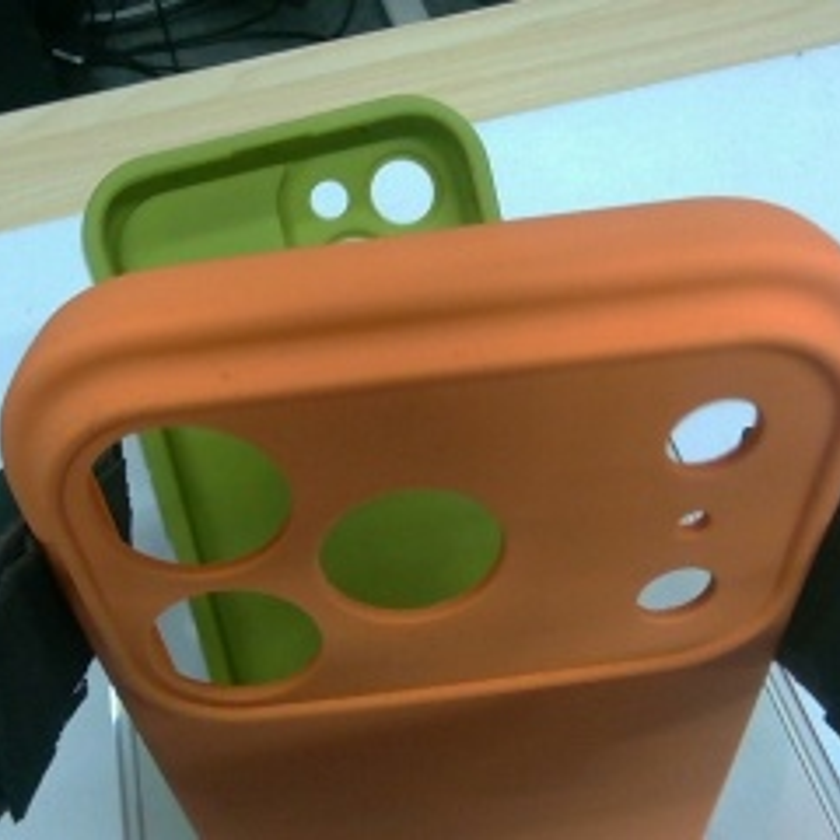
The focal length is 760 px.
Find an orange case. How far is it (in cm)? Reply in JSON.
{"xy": [481, 362], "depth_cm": 5.7}
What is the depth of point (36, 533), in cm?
7.0
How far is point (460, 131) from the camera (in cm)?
13.7
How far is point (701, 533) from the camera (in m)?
0.071
